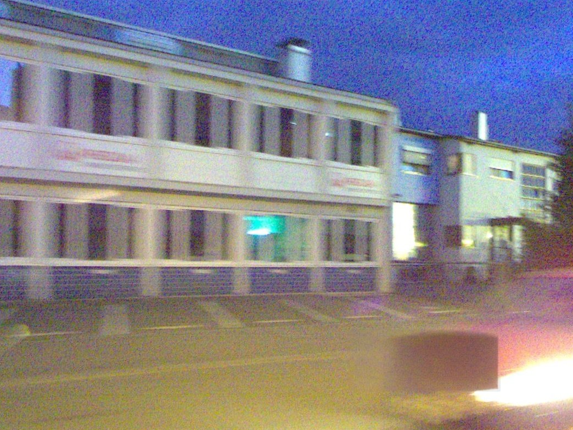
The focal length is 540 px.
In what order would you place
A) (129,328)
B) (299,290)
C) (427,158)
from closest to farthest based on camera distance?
(129,328) < (299,290) < (427,158)

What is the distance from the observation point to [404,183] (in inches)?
1297

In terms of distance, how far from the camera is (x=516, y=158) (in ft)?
120

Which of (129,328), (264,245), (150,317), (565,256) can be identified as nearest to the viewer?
(129,328)

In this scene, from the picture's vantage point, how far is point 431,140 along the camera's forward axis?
34428 millimetres

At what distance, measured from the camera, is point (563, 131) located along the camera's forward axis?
85.3 feet

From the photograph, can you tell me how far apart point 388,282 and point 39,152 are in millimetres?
12742

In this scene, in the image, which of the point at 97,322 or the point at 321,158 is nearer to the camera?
the point at 97,322

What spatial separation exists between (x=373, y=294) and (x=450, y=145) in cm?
1784

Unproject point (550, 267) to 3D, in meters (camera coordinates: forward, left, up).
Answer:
(23.34, -11.13, -2.16)

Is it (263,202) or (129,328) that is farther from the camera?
(263,202)

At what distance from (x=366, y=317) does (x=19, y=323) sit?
27.2ft

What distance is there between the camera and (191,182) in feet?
51.8

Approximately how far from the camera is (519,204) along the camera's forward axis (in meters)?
36.4

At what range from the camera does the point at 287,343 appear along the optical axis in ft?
33.3

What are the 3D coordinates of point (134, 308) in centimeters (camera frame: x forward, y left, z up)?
(1320, 380, -225)

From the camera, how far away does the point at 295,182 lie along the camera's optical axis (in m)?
17.9

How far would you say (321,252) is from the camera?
18.8m

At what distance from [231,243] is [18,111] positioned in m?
7.17

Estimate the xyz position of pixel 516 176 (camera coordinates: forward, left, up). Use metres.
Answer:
(36.36, -14.96, 2.40)

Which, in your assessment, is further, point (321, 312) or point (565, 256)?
point (565, 256)

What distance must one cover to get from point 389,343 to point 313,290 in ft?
26.2

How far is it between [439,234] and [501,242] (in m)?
4.20
